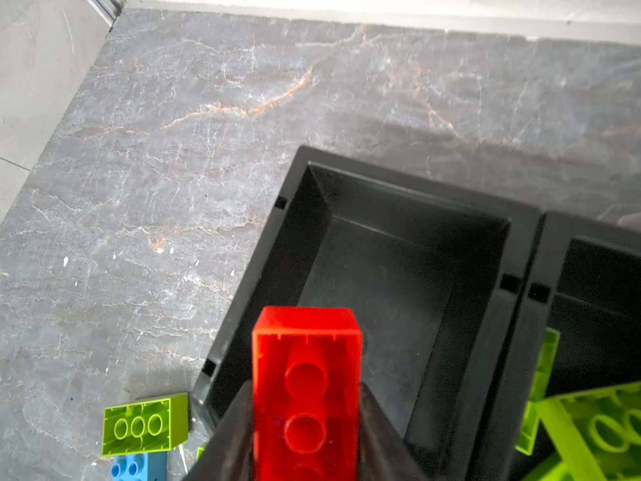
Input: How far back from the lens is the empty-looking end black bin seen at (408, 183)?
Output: About 13.4 cm
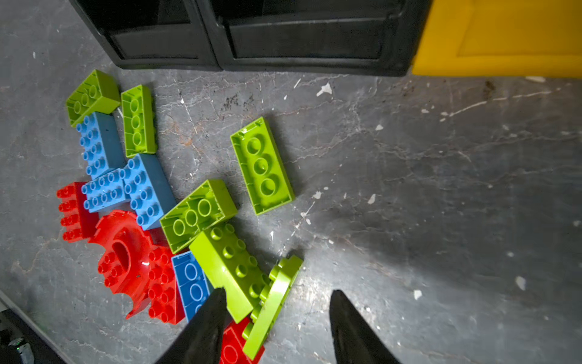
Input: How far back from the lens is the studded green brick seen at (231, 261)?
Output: About 15.1 cm
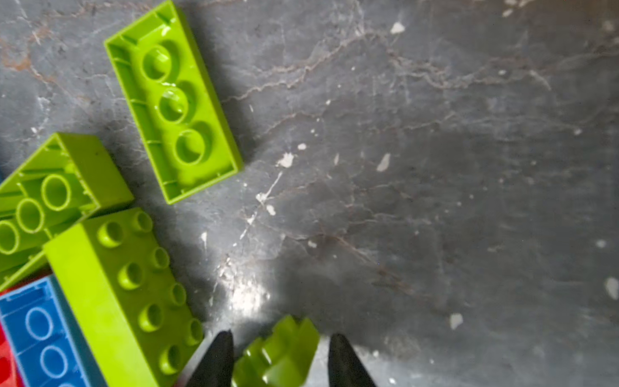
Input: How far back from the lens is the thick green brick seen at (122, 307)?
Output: About 9.4 cm
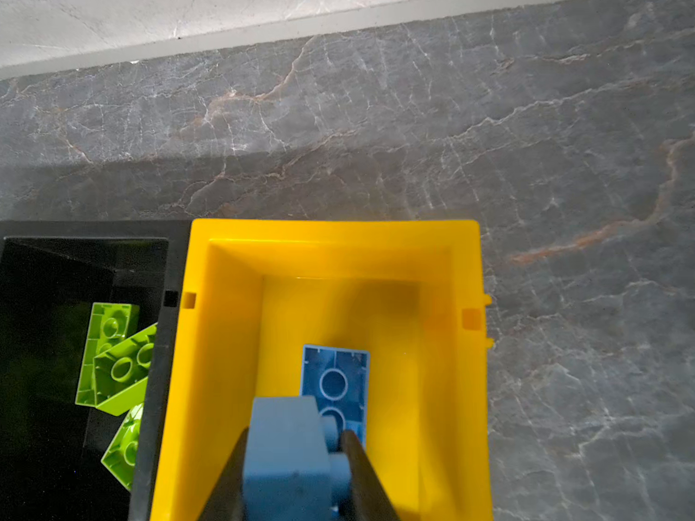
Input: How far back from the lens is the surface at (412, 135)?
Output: About 22.0 cm
